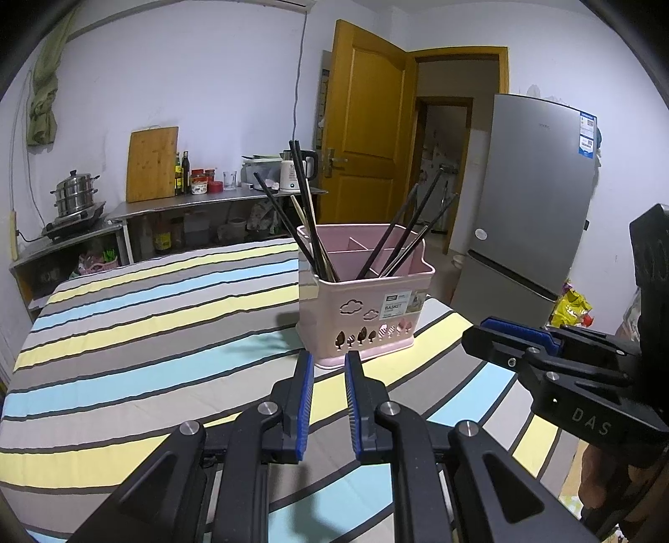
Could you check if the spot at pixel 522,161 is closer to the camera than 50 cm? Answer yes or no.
No.
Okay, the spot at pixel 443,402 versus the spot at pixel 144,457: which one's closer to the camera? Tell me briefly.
The spot at pixel 144,457, I think.
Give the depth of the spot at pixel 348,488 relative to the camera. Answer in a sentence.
The spot at pixel 348,488 sits about 16.4 cm away.
